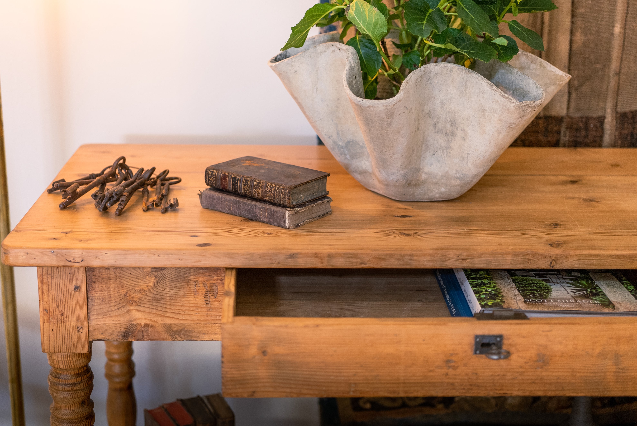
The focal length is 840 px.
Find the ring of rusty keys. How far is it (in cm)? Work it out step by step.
Position in the image: (119, 188)
Opposite edges: (46, 190), (180, 180)
Apparent size = √((180 - 46)² + (190 - 180)²) = 134 px
Real size ≈ 18.8 cm
Depth = focal length × real size / apparent size = 840 × 18.8 / 134 = 117.9 cm
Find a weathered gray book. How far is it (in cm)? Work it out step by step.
Position in the image: (265, 208)
Opposite edges: (201, 201), (329, 213)
Apparent size = √((329 - 201)² + (213 - 201)²) = 129 px
Real size ≈ 17.1 cm
Depth = focal length × real size / apparent size = 840 × 17.1 / 129 = 111.3 cm
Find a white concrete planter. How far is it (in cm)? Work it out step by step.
Position in the image: (416, 116)
Opposite edges: (299, 106), (529, 122)
Apparent size = √((529 - 299)² + (122 - 106)²) = 231 px
Real size ≈ 31.1 cm
Depth = focal length × real size / apparent size = 840 × 31.1 / 231 = 113.1 cm
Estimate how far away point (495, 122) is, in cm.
110.2
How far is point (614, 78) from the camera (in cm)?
151.2
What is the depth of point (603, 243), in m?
1.07
